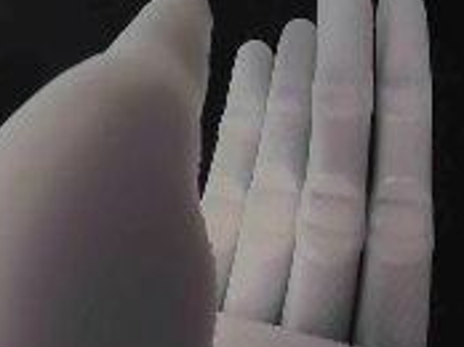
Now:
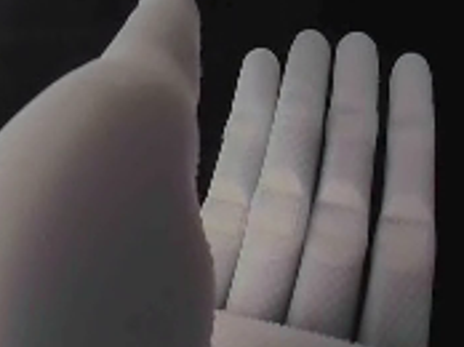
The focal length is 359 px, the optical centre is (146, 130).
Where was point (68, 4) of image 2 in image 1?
out of view
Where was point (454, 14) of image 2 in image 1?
[438, 28]
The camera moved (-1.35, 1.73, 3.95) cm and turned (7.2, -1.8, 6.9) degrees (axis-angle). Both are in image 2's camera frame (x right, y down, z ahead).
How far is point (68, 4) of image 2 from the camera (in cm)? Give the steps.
Same point in image 1: out of view, so can't triangulate
Depth ≈ 103.5 cm
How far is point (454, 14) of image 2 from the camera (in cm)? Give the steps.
Same point in image 1: (438, 28)
Lens distortion: too large to triangulate
Depth ≈ 51.6 cm
